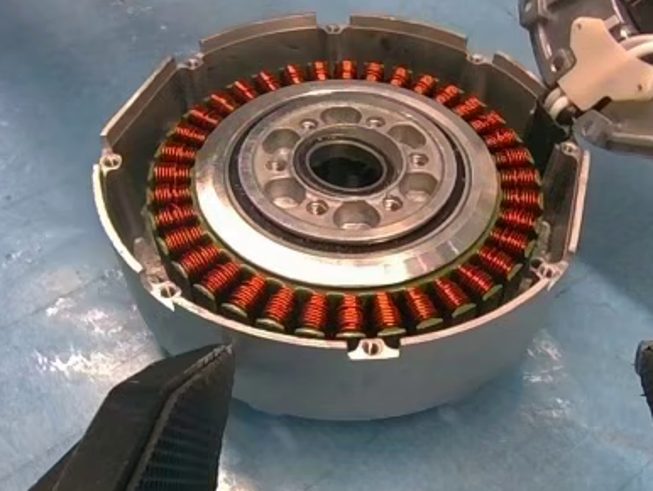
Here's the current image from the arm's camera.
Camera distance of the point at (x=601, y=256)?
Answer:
Estimated at 16.4 centimeters.
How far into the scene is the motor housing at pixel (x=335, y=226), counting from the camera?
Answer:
The camera is 13.2 centimeters from the motor housing at pixel (x=335, y=226).
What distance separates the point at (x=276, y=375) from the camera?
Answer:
It's roughly 11.5 centimeters from the lens.
